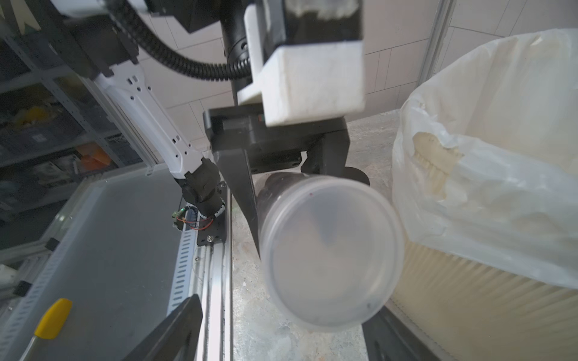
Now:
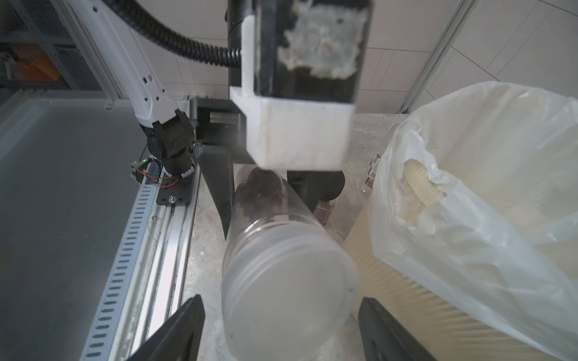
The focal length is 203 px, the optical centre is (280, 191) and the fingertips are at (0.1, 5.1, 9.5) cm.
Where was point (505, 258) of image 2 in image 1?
[550, 200]
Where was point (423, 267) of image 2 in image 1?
[469, 240]
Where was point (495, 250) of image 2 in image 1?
[535, 195]
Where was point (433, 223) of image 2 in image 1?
[462, 189]
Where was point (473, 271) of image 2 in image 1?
[524, 228]
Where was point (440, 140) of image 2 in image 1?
[454, 111]
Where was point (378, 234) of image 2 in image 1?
[410, 218]
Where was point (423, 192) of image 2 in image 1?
[441, 162]
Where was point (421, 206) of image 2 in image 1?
[445, 176]
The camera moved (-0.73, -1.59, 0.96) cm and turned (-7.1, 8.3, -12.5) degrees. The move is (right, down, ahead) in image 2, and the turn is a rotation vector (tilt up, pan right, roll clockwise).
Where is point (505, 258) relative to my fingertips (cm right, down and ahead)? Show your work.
In image 1: (550, 200)
Lens distortion: small, but non-square pixels can throw off triangulation
Estimated depth ≈ 11.0 cm
Right of the camera ≈ 12.3 cm
Down from the camera ≈ 3.4 cm
Offset = (right, down, depth) - fingertips = (12.3, 3.4, 11.0) - (0.1, 5.1, 9.5) = (12.2, -1.7, 1.5) cm
Would the fingertips close on that exact spot? no
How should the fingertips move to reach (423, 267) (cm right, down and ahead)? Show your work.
In image 1: (469, 240)
Lens distortion: small
With the camera's turn undone = (469, 240) rotated by (7.1, -8.3, 12.5) degrees = (406, 242)
Shift in y = 242 - 267 = -25 px
Pixels from centre = 242 - 191 = 51 px
Depth = (focal length · move down - pixels from centre · move ahead) / shift = (203 · (-1.59) - 51 · 0.96) / (-25) = (-322.77 - 48.96) / (-25) = -371.73 / (-25) = 14.9 cm
Right of the camera ≈ 10.6 cm
Down from the camera ≈ 5.2 cm
Offset = (right, down, depth) - fingertips = (10.6, 5.2, 14.9) - (0.1, 5.1, 9.5) = (10.5, 0.1, 5.4) cm
Would the fingertips close on that exact spot? no
